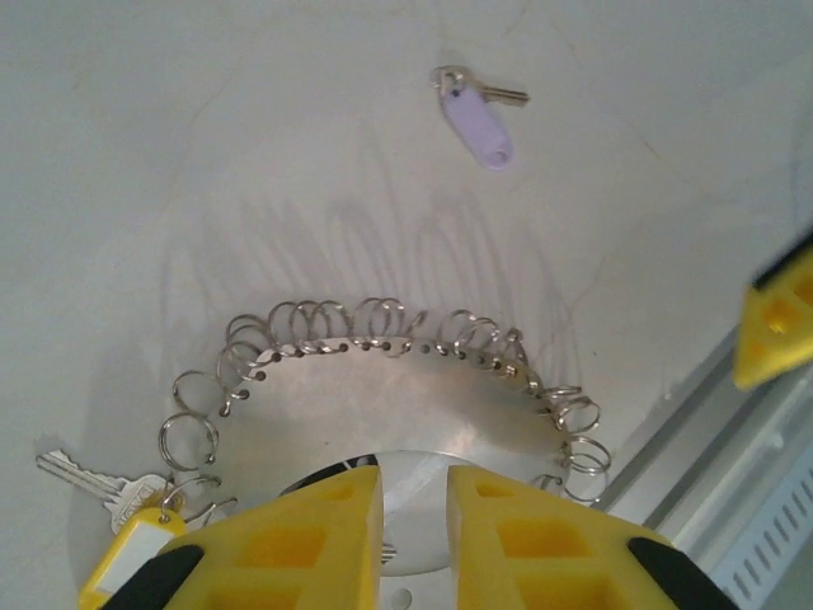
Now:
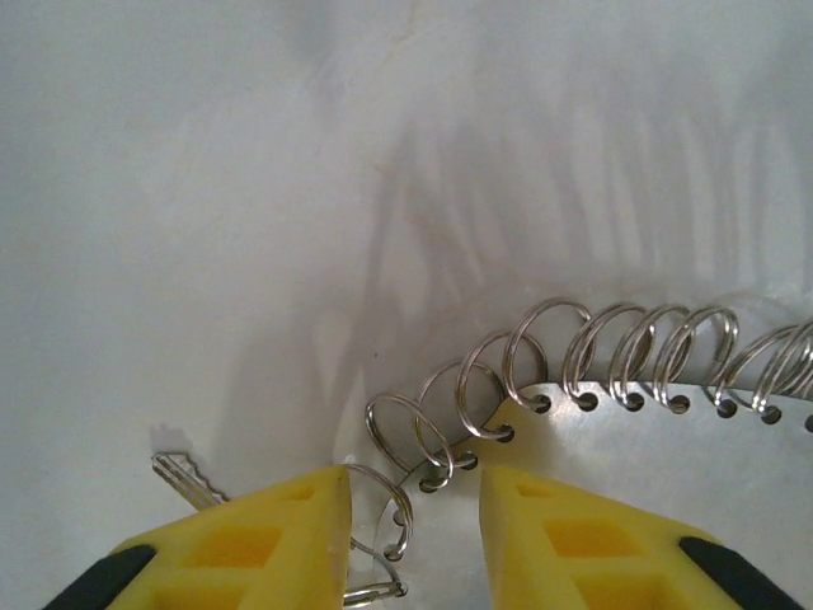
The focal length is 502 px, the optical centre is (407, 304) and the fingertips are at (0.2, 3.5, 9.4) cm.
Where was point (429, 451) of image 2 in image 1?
[221, 396]
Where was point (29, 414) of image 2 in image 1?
out of view
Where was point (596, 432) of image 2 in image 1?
[307, 367]
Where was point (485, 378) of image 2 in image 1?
[245, 348]
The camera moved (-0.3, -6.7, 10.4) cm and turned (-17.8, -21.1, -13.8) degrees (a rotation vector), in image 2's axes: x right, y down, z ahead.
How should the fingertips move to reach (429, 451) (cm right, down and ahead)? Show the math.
Match in image 1: (221, 396)
Lens distortion: small
Corrected for the turn = (221, 396) rotated by (17.8, 21.1, 13.8) degrees = (416, 215)
Shift in y = 215 − 451 = -236 px
Pixels from centre = 215 − 304 = -89 px
Depth = (focal length × move down − pixels from centre × move ahead) ÷ shift = (502 × (-6.7) − (-89) × 10.4) ÷ (-236) = (-3363.4 − (-925.6)) ÷ (-236) = -2437.8 ÷ (-236) = 10.3 cm
Right of the camera = (x − centre x) × depth ÷ focal length = (429 − 407) × 10.3 ÷ 502 = 0.5 cm
Down from the camera = (y − centre y) × depth ÷ focal length = (451 − 304) × 10.3 ÷ 502 = 3.0 cm
From the fingertips = (right, down, depth) − fingertips = (0.5, 3.0, 10.3) − (0.2, 3.5, 9.4) = (0.3, -0.5, 0.9) cm
Is that point where the fingertips would close? maybe
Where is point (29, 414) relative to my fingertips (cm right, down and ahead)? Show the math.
Match in image 1: out of view, so can't triangulate
Estimated depth ≈ 11.4 cm
Right of the camera ≈ -8.7 cm
Down from the camera ≈ 2.6 cm
From the fingertips = (right, down, depth) − fingertips = (-8.7, 2.6, 11.4) − (0.2, 3.5, 9.4) = (-8.9, -0.9, 2.0) cm
Is that point where the fingertips would close? no
